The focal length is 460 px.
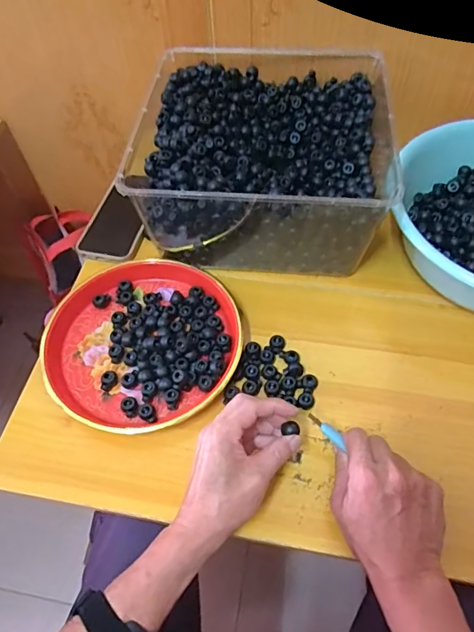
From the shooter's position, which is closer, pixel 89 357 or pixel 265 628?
pixel 89 357

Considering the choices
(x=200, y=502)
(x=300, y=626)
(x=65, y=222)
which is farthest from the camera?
(x=65, y=222)

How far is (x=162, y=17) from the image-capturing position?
0.59 meters

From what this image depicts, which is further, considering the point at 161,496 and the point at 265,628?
the point at 265,628

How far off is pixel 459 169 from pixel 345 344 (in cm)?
28.6

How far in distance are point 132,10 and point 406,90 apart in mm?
365

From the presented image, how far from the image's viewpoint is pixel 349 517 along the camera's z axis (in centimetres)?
39.1

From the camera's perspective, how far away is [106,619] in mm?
337

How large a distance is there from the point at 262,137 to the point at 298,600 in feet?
2.41

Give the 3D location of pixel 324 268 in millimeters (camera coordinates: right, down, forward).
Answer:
(108, -58, 569)

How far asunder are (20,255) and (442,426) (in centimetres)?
95.3

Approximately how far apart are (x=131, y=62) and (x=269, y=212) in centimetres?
33.6

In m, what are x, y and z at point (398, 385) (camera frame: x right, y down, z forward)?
(0.172, 0.074, 0.493)

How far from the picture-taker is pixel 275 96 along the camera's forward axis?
606 mm

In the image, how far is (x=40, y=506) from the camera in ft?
2.95

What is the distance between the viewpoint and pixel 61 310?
21.24 inches

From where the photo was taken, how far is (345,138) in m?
0.59

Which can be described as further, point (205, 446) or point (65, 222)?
point (65, 222)

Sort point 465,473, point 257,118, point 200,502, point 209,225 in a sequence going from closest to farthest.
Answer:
point 200,502
point 465,473
point 209,225
point 257,118

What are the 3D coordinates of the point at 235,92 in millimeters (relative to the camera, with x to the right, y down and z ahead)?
(-2, -284, 590)

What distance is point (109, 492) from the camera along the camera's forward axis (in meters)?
0.45

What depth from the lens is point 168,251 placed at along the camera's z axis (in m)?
0.57

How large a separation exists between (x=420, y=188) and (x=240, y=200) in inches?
10.55
